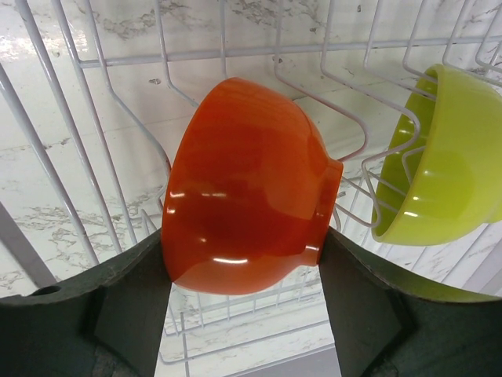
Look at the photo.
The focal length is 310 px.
**Question:** which one closer to camera, the lime green bowl at 453,192 or the orange bowl at 253,184? Use a full sentence.
**Answer:** For the lime green bowl at 453,192 versus the orange bowl at 253,184, closer to the camera is the orange bowl.

**Question:** Does a 5 inches opening suffice to grasp the orange bowl at 253,184 across its width? Answer yes or no.
**Answer:** yes

